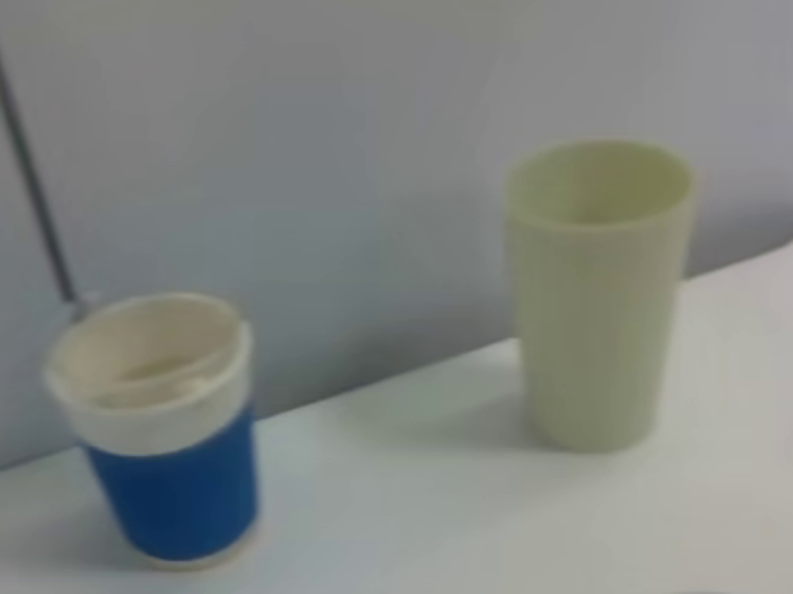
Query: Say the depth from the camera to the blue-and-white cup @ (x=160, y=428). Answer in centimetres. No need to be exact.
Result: 46 cm
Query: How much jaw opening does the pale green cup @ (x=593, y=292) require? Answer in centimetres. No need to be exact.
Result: 7 cm
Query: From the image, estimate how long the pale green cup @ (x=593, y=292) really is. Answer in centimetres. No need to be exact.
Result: 14 cm
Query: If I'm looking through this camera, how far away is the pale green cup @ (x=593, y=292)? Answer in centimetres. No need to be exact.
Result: 49 cm
